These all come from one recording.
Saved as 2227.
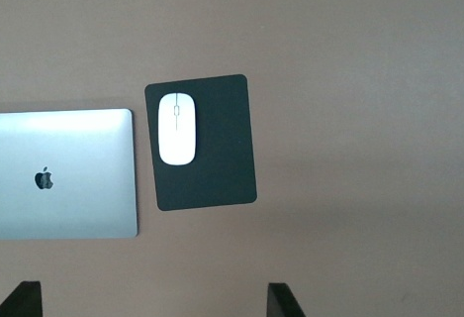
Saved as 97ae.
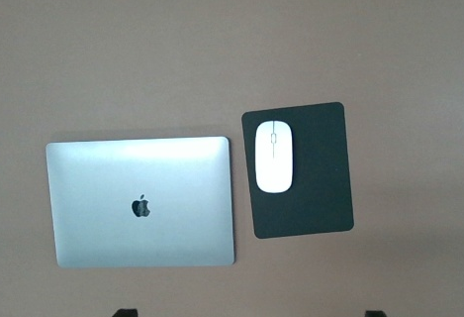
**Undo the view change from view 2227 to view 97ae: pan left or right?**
Right

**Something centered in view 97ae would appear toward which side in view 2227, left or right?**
Left

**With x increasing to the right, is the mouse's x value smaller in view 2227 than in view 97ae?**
Yes

